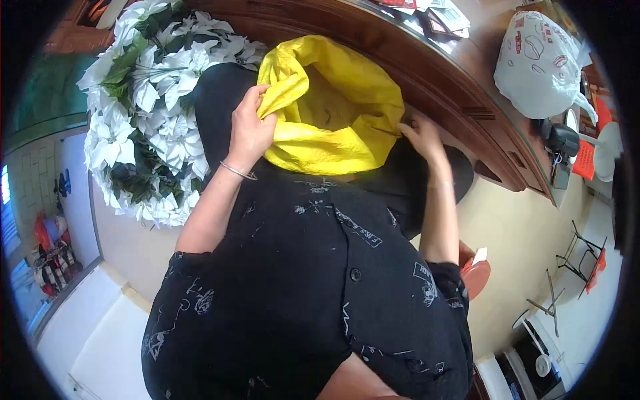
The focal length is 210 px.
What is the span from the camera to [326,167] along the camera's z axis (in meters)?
0.419

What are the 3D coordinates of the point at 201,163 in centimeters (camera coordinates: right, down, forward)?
(-34.2, -11.9, 53.2)

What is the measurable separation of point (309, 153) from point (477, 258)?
738 mm

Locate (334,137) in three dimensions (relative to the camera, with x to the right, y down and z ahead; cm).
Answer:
(3.4, -12.3, 36.5)

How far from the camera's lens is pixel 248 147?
0.886 feet

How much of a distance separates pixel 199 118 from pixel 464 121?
657 millimetres

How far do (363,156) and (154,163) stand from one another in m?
0.590

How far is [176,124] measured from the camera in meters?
0.403

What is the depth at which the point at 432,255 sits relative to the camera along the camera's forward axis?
0.330m

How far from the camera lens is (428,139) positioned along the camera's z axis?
351 mm

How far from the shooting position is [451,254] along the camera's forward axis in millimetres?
311

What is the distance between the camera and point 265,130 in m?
0.279

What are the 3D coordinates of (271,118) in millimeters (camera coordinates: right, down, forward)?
(-71, -132, 294)

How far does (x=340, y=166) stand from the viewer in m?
0.451

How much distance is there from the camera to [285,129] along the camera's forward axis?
31.5 cm
